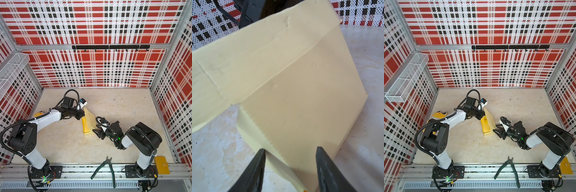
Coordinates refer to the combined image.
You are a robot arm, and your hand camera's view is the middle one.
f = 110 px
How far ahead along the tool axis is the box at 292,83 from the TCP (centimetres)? 3.0cm forward.
